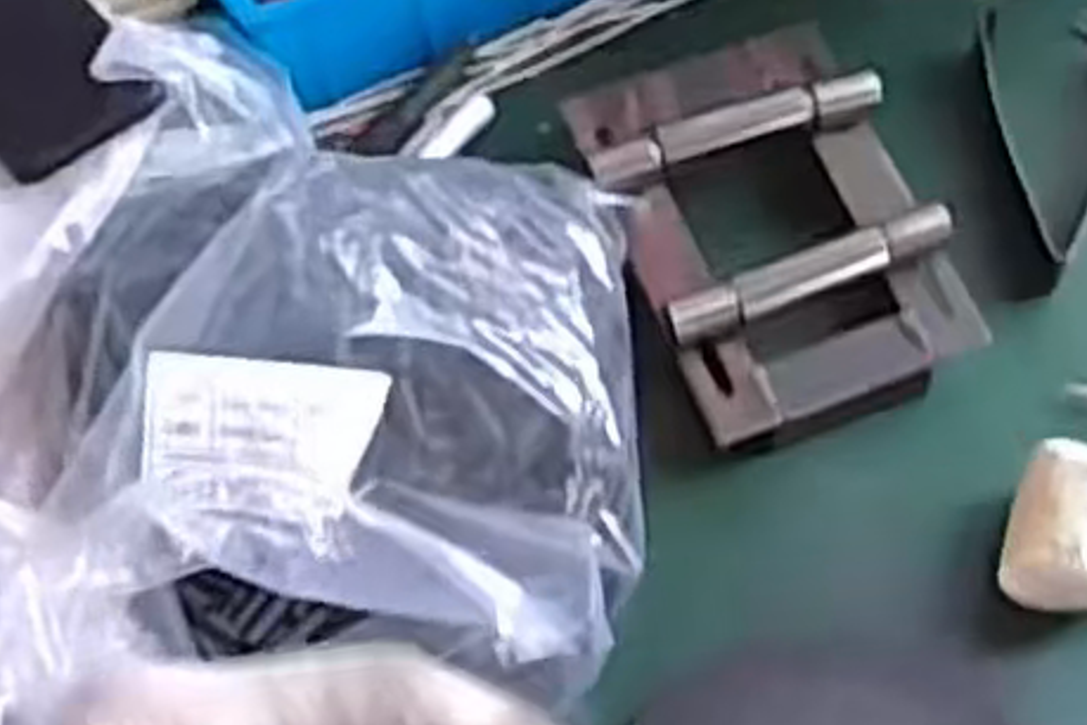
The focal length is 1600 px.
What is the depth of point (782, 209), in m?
0.72
